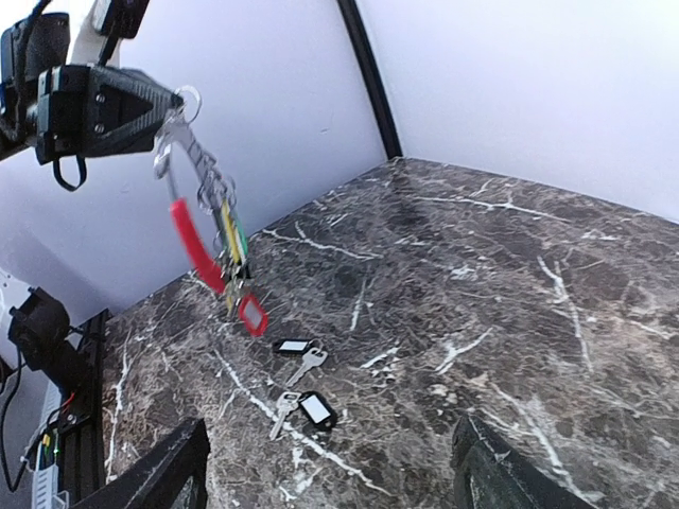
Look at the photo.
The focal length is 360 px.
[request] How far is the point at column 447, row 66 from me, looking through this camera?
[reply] Approx. 56.7cm
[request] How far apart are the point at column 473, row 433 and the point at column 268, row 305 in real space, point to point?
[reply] Approx. 40.1cm
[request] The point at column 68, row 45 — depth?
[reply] Approx. 22.7cm
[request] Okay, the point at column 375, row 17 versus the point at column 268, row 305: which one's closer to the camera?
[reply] The point at column 268, row 305
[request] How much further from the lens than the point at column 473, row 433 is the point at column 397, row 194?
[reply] Approx. 54.1cm
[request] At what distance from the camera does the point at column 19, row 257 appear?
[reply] Approx. 50.5cm
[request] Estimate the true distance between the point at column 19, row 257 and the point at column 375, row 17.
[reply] Approx. 84.4cm
